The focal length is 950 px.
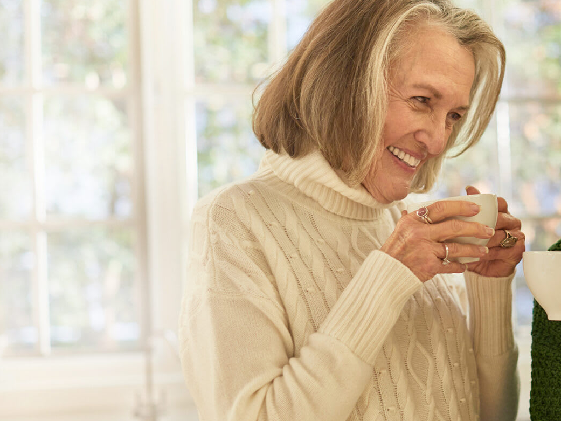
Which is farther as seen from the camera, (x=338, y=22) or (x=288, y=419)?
(x=338, y=22)

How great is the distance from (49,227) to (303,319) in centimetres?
148

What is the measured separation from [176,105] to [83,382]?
74 cm

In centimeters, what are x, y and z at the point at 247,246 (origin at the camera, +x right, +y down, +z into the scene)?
(-4, 4, 110)

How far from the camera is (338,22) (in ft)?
3.87

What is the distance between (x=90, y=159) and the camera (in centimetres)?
249

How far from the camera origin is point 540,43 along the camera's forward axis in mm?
2848

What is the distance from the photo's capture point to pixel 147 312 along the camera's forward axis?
97.7 inches

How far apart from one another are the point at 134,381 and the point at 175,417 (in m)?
0.14

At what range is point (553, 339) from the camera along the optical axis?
1.21 meters

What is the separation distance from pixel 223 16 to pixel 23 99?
0.58 m

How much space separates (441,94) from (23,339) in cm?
160

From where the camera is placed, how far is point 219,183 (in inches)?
101

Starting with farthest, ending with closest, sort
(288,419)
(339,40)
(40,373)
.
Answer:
(40,373) → (339,40) → (288,419)

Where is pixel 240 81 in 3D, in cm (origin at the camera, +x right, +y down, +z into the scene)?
(-11, -35, 259)

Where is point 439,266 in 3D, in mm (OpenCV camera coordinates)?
(175, 62, 1043)

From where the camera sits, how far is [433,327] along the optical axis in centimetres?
119

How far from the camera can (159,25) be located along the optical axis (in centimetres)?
243

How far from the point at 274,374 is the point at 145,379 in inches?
55.2

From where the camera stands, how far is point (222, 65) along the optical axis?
8.44ft

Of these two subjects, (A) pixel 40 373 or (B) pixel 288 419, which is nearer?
(B) pixel 288 419

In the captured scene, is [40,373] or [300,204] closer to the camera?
[300,204]

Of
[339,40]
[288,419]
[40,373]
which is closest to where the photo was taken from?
[288,419]
